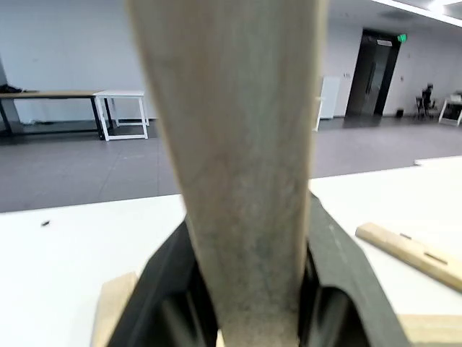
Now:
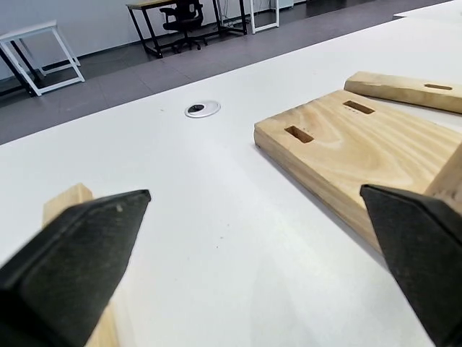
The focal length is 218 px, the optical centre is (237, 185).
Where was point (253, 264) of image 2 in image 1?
out of view
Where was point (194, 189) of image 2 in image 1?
hidden
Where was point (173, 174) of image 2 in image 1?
hidden
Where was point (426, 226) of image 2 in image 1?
on the gripper
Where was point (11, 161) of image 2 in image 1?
[79, 218]
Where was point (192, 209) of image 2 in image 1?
hidden
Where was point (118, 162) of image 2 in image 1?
[158, 245]
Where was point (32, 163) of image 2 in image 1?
[94, 225]
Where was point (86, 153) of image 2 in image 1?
[137, 229]
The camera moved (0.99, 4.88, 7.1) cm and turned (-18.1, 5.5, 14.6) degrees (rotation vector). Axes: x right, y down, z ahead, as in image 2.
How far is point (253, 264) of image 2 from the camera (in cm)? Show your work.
Match in image 1: out of view, so can't triangulate
Depth by eye: about 16.8 cm
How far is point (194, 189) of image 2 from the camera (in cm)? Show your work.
Match in image 1: hidden, so can't triangulate
Depth by eye: about 23.5 cm
